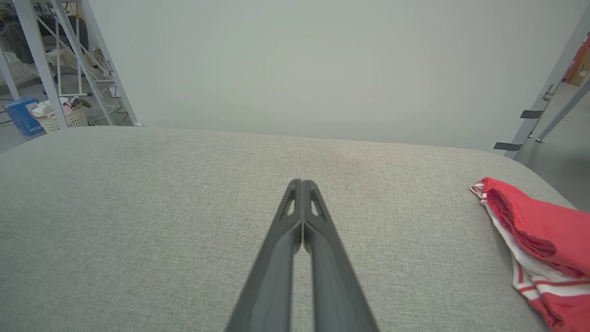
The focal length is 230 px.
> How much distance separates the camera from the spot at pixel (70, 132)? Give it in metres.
0.52 metres
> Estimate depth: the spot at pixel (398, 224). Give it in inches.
10 inches
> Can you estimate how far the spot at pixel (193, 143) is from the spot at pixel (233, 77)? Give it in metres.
0.29 metres
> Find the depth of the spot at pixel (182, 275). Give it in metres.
0.22 metres
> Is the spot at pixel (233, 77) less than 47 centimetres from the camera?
Nope
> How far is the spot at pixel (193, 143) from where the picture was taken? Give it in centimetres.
44 centimetres
